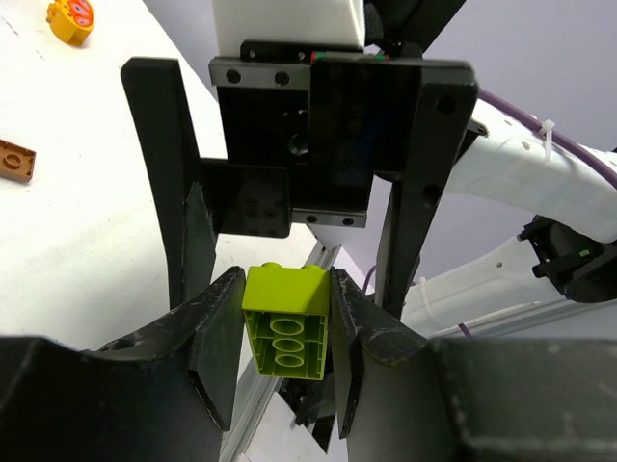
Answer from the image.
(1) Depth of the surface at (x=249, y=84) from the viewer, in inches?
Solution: 6.1 in
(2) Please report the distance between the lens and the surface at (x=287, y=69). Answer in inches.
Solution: 5.9 in
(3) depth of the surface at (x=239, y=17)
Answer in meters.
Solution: 0.143 m
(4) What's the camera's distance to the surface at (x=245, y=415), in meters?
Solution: 0.438 m
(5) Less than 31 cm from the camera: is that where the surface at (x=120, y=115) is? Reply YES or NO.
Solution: NO
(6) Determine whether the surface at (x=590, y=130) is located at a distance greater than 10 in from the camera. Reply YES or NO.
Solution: YES
